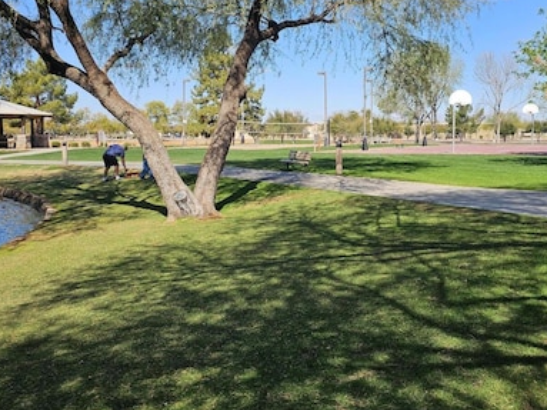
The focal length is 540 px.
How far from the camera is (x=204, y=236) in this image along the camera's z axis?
9.45 metres

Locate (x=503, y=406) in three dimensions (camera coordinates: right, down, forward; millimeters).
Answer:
(1262, 1099, 2964)

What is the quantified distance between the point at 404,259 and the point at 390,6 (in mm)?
6419

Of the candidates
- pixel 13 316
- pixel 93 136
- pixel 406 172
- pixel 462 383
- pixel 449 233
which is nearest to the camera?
pixel 462 383

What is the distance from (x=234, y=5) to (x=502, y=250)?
758 cm

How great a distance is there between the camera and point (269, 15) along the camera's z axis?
436 inches

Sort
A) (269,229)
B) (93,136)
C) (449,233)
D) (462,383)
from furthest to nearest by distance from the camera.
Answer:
(93,136), (269,229), (449,233), (462,383)

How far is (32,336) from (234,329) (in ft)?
6.13

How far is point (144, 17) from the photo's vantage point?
11446 mm

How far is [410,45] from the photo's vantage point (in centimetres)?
1234

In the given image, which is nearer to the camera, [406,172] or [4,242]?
[4,242]

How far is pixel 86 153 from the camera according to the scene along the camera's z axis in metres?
37.4

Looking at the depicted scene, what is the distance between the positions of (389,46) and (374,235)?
20.1 ft

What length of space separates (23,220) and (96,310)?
33.6 feet

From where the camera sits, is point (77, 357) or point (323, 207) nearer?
point (77, 357)

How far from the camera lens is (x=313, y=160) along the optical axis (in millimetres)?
24891

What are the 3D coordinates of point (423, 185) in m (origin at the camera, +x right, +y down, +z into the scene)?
(3.89, -0.52, 13.75)

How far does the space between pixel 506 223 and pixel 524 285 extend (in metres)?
3.09

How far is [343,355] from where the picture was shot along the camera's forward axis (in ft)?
12.7

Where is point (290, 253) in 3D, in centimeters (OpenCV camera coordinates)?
(25, 65, 746)

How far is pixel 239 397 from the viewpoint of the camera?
3.39 meters

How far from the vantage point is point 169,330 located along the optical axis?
188 inches

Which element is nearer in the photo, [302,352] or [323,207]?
[302,352]
